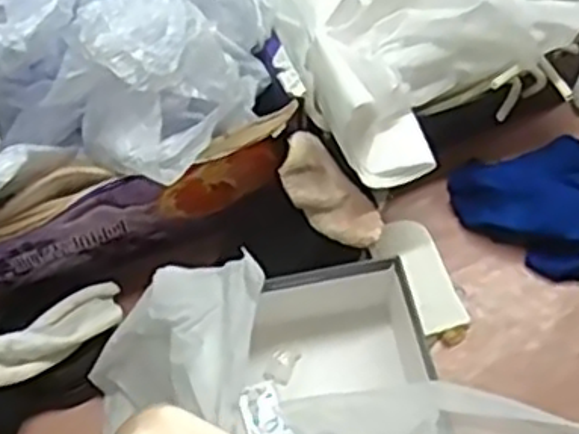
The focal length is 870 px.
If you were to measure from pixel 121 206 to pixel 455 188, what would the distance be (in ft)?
0.957

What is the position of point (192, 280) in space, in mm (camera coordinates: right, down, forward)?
(-68, 45, 612)

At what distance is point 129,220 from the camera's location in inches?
26.12

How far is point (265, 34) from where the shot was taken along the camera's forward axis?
649 millimetres

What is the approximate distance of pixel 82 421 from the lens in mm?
676

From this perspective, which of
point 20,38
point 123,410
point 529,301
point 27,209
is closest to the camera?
point 20,38

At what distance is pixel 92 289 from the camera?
679 mm

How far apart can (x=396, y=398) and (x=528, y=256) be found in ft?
0.700

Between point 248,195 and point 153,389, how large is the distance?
181 mm

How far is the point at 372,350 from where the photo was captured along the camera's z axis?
699mm

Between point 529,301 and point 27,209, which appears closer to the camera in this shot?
point 27,209

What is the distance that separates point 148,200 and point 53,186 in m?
0.074

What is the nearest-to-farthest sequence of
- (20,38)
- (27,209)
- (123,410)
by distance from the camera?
1. (20,38)
2. (27,209)
3. (123,410)

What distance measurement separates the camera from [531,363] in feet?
2.235

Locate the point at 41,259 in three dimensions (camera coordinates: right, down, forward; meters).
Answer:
(-0.190, 0.032, 0.659)

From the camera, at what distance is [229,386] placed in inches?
21.46

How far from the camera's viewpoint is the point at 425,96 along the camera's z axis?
0.690 metres

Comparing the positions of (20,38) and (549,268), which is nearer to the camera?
(20,38)

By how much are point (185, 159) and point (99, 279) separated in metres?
0.160

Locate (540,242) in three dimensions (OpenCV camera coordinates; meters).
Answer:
(0.204, 0.021, 0.726)

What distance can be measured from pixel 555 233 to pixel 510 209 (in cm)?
4.0

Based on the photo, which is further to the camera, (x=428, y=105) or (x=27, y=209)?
(x=428, y=105)

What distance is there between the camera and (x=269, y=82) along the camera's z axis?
2.157 feet
